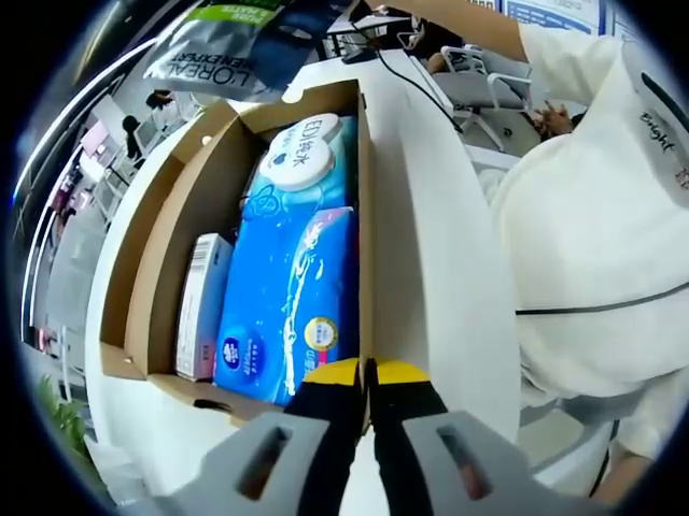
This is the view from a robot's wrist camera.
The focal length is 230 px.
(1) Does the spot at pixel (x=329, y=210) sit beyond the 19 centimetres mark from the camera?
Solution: No
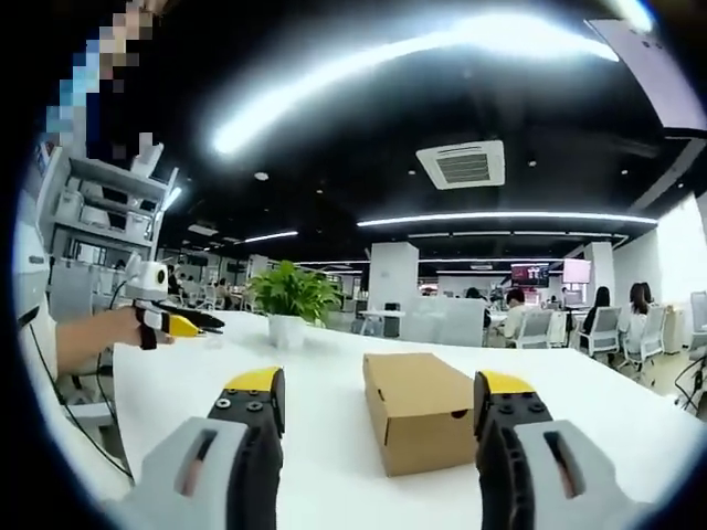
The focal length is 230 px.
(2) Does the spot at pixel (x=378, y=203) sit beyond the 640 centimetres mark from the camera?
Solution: No
